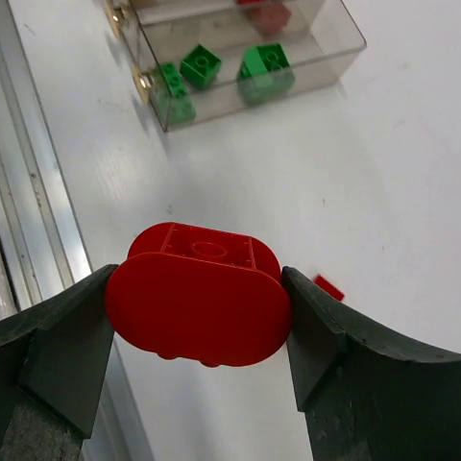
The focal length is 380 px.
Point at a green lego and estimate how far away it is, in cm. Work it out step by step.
Pixel: (200, 67)
Edges: (188, 80), (214, 54)
Apparent size = √((214 − 188)² + (80 − 54)²) = 37 px
Actual size ≈ 4.0 cm
Distance = focal length × actual size ÷ apparent size = 380 × 4.0 ÷ 37 = 41.1 cm
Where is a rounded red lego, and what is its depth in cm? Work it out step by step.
Pixel: (196, 293)
Edges: (110, 279), (289, 312)
Apparent size = √((289 − 110)² + (312 − 279)²) = 182 px
Actual size ≈ 5.9 cm
Distance = focal length × actual size ÷ apparent size = 380 × 5.9 ÷ 182 = 12.3 cm
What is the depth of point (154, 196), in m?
0.361
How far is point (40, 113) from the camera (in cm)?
36.5
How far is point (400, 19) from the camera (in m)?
0.499
